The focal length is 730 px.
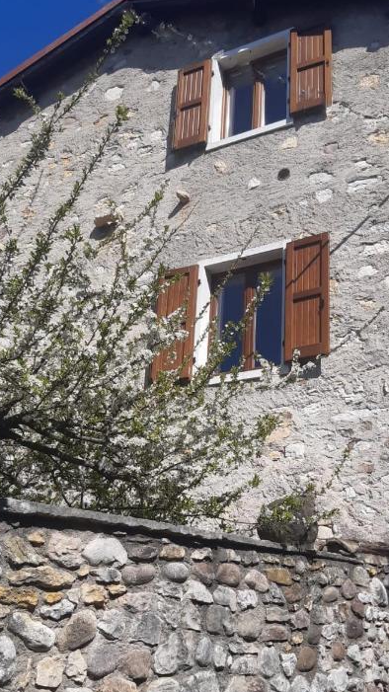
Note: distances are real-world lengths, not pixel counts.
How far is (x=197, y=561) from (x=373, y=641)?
1640mm

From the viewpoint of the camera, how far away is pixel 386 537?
476 cm

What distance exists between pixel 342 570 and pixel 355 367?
1.80m

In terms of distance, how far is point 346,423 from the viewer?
5.22 metres

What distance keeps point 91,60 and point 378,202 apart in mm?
4372

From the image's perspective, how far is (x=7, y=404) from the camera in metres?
2.87

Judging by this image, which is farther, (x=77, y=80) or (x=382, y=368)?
(x=77, y=80)

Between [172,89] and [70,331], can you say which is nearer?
[70,331]

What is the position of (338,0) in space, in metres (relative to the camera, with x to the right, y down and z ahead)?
(1.34, -3.21, 6.95)

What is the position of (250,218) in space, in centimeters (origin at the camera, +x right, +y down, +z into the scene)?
(48, -110, 638)

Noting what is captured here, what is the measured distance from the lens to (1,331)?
9.69 feet

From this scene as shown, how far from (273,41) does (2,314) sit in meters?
5.22

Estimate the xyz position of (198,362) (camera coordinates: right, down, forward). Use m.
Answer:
(0.04, 0.14, 5.89)

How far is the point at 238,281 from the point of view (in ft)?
21.0

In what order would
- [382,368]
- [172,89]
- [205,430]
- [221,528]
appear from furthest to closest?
[172,89] → [382,368] → [221,528] → [205,430]

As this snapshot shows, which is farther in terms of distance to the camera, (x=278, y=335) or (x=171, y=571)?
(x=278, y=335)

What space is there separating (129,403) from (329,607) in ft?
5.03

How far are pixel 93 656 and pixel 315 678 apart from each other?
4.78ft

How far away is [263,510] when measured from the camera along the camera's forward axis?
12.8 feet

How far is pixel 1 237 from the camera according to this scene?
25.3 ft

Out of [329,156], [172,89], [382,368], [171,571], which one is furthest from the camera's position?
[172,89]

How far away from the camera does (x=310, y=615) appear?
356 centimetres

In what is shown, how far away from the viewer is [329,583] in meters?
3.79
